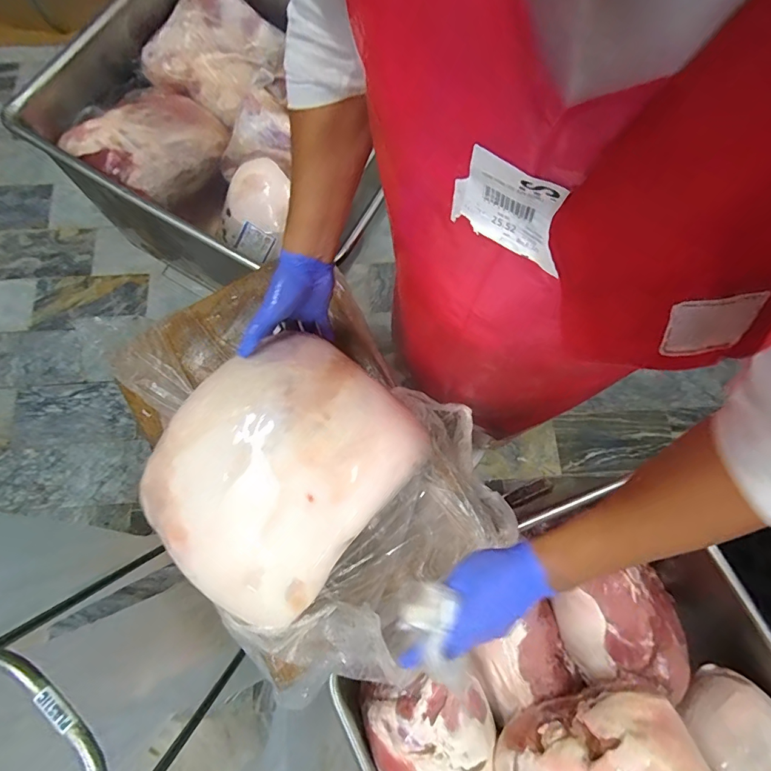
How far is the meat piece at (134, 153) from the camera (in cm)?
95.2
